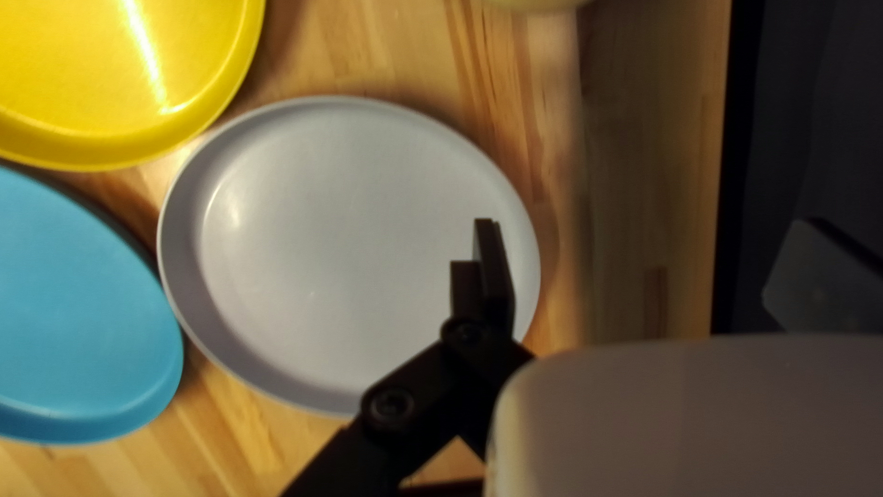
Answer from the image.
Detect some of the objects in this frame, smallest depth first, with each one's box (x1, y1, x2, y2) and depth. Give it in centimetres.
yellow plate: [0, 0, 264, 171], 28.7 cm
gray plate: [158, 97, 540, 416], 33.7 cm
blue plate: [0, 165, 183, 444], 37.8 cm

